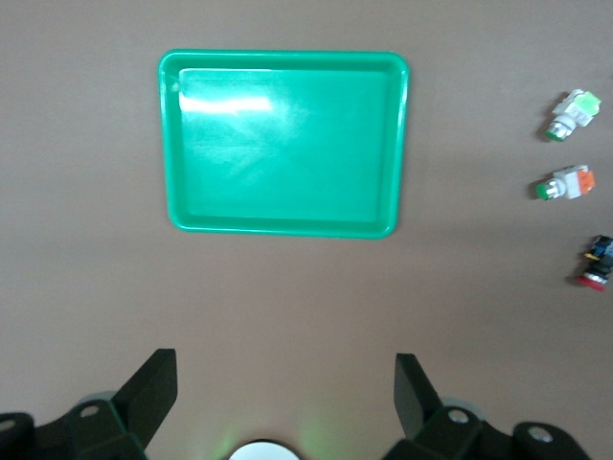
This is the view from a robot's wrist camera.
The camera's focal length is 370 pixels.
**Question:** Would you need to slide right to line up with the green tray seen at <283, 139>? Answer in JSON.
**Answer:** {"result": false}

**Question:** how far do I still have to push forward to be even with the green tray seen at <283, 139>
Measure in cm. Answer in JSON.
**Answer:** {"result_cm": 39.0}

